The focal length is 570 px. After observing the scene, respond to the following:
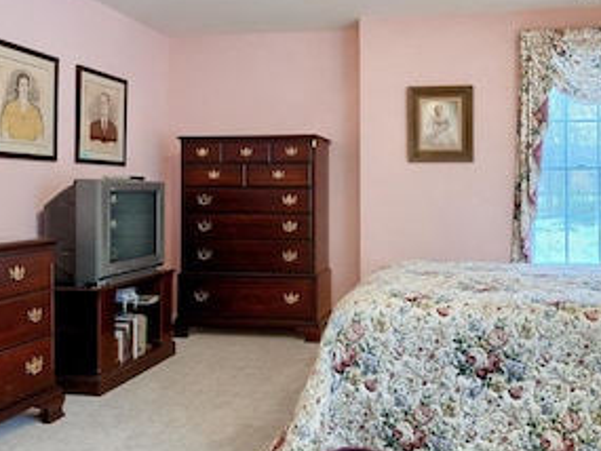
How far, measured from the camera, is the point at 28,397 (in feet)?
9.95

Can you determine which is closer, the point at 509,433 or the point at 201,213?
the point at 509,433

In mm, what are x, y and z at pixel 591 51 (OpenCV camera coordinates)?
(2190, -1307, 3954)

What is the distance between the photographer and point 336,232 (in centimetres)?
492

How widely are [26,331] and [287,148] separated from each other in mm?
2187

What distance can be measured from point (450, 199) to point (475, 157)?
0.39m

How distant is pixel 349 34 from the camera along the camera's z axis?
4.77 m

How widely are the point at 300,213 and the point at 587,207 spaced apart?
7.21ft

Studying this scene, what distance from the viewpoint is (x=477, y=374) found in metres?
2.42

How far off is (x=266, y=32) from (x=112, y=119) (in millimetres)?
1485

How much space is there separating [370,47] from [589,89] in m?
1.73

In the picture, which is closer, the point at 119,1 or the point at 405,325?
the point at 405,325

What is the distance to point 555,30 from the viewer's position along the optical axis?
4.02 m

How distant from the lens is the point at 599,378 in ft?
7.51

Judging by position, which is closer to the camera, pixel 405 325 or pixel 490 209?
pixel 405 325

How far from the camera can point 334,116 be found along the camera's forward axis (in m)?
4.88

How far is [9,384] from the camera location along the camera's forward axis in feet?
9.59

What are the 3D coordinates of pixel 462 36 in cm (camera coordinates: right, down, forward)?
(130, -150, 428)

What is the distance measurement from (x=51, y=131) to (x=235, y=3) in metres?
1.54

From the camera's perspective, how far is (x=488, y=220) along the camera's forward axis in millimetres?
4326

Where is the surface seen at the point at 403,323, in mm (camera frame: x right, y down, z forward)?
(466, 422, 2495)
